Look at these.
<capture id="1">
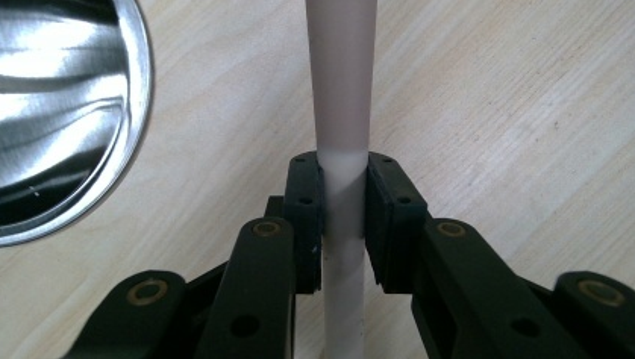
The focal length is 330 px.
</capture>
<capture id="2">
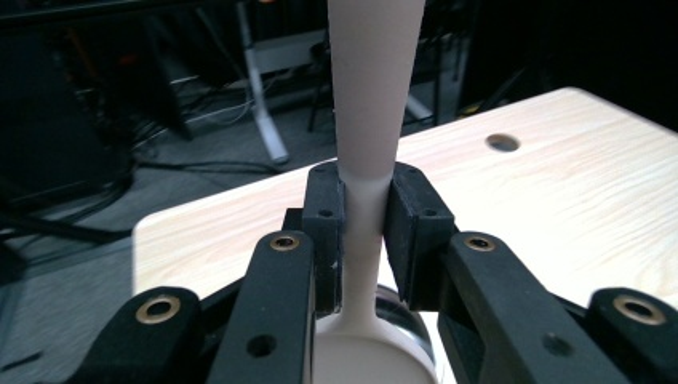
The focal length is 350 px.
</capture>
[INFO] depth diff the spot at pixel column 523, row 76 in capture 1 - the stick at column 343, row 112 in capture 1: 6 centimeters
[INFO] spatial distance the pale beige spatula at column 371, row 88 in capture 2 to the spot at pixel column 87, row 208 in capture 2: 162 centimeters
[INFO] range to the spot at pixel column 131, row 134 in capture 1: 14 centimeters
